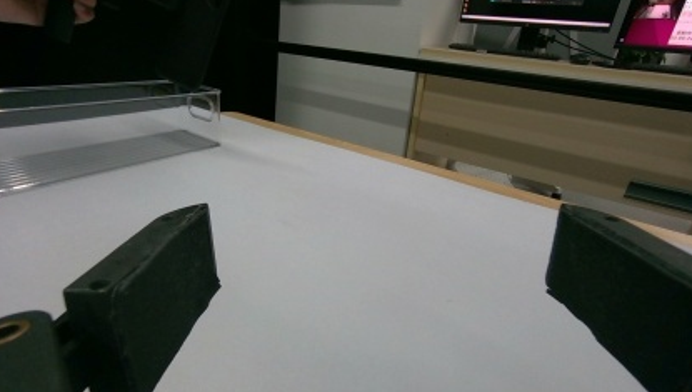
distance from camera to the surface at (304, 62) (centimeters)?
172.9cm
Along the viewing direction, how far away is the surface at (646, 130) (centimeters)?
113.4cm
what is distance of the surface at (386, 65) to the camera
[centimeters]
119.4cm
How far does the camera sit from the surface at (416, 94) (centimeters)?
150.1cm
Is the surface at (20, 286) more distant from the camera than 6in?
yes
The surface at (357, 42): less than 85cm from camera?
no
